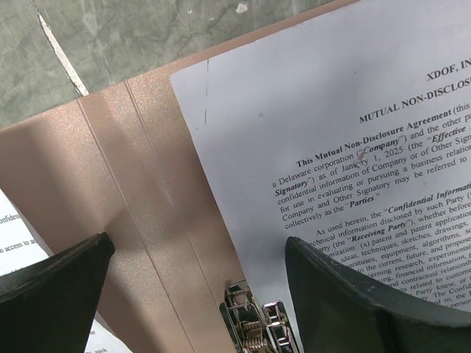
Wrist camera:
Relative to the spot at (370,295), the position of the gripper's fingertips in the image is higher.
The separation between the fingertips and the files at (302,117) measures 0.070 metres.
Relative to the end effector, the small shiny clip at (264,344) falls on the right.
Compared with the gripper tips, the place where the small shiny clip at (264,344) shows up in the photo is lower.
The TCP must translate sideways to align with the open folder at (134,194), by 0.027 metres left.
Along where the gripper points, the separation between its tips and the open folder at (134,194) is 0.013 metres.
